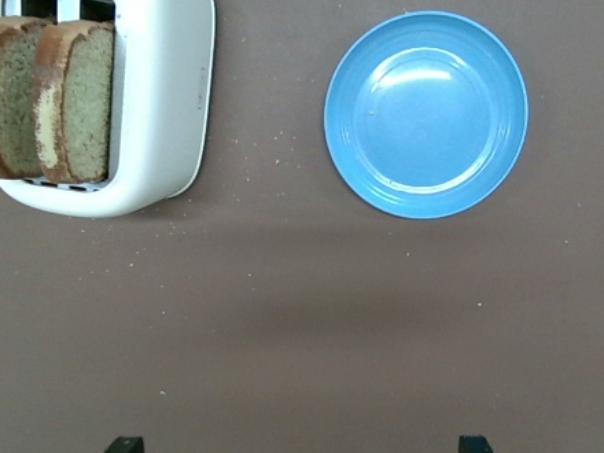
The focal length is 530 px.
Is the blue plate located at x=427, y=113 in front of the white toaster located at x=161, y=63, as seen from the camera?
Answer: no
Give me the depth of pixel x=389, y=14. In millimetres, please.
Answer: about 522 millimetres
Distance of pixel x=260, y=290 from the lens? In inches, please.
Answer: about 23 inches
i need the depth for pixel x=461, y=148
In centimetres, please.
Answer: about 53 centimetres
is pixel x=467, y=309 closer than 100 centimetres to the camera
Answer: yes
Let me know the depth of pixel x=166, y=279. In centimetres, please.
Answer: about 60 centimetres
